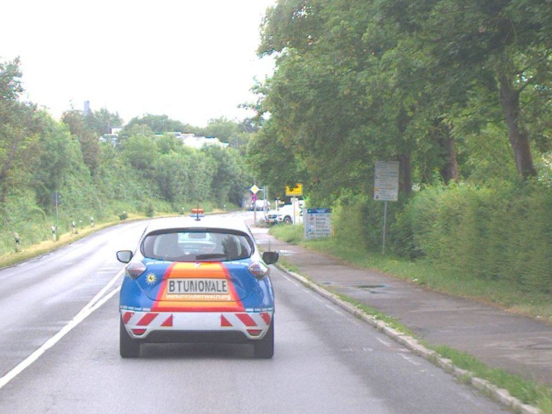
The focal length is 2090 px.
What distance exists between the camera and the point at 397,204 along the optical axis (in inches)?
2780

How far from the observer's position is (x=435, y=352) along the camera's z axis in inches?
937

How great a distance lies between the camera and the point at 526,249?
42525 mm

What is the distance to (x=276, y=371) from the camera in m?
20.9

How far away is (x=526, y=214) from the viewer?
42116 mm

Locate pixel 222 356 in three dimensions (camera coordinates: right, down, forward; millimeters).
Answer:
(-571, 1610, 22585)

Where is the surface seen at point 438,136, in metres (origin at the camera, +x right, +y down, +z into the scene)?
(4.60, -1.96, 59.40)

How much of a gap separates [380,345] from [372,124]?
4146cm

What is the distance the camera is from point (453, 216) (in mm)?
54524

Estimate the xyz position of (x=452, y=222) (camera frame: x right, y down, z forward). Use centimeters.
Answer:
(462, 39, 5473)

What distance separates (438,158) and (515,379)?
166 ft

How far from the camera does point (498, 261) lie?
45563 mm

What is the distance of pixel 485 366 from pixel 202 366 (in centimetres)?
286

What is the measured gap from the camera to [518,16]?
1400 inches

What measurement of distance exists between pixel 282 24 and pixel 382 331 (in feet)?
133

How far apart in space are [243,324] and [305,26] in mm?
45327

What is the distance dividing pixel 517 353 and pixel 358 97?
135 feet

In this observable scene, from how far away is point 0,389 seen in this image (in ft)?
59.7
